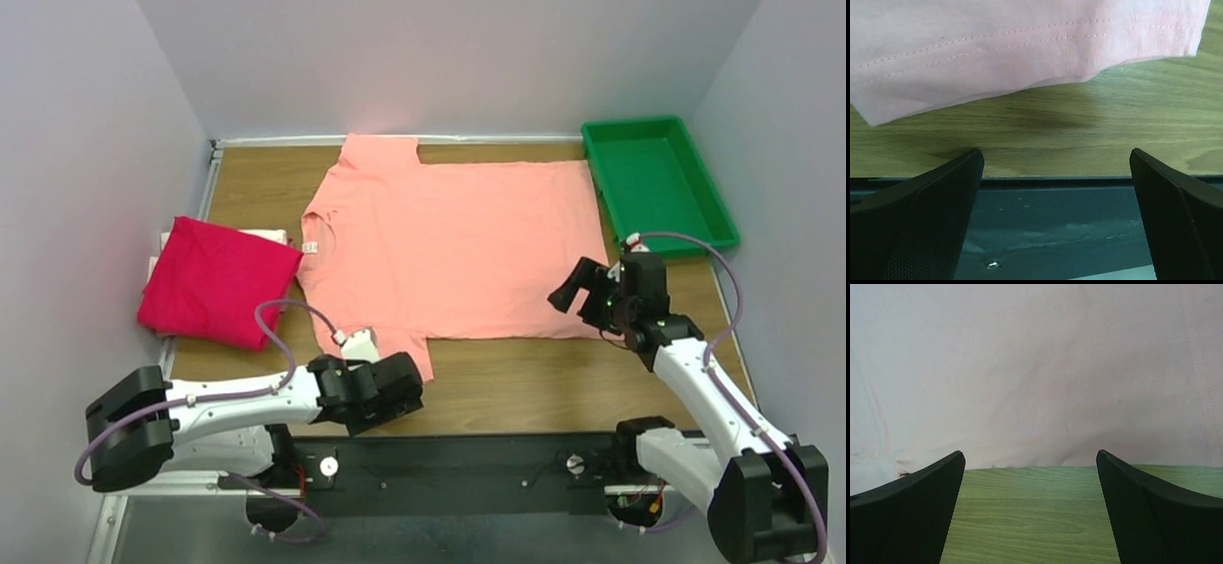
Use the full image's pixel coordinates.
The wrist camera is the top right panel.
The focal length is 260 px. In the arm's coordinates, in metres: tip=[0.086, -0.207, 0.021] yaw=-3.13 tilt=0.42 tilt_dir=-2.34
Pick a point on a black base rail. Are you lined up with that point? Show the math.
Black base rail: at (1063, 227)
Spot straight below the gripper: (1048, 141)
Offset right in the image ≈ 0.010 m
Offset up in the image ≈ -0.090 m
Image right, in the arm's axes = (cos(yaw), sin(yaw)) = (cos(-3.13), sin(-3.13)) = (-1.000, -0.012)
Image up, in the arm's axes = (-sin(yaw), cos(yaw)) = (0.012, -1.000)
Move = offset right × image right + offset up × image up = 0.010 × (-1.000, -0.012) + (-0.090) × (0.012, -1.000) = (-0.011, 0.090) m
New position = tip + move = (0.086, -0.207) + (-0.011, 0.090) = (0.075, -0.117) m
Length of the move = √((-0.011)² + 0.090²) = 0.091 m
Lined up (within 0.02 m)? 0.091 ≥ 0.02, so no
